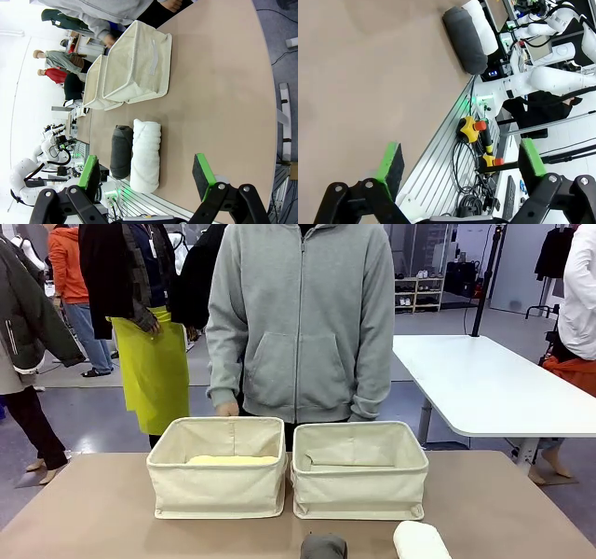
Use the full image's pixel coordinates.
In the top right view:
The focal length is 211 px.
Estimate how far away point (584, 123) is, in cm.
271.5
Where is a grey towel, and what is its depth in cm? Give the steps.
Location: (463, 40)
Edges: (452, 8), (477, 74)
Apparent size = √((477 − 452)² + (74 − 8)²) = 71 px
Real size ≈ 21.0 cm
Depth = focal length × real size ÷ apparent size = 211 × 21.0 ÷ 71 = 62.4 cm
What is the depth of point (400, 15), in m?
0.417
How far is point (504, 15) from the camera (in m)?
2.552
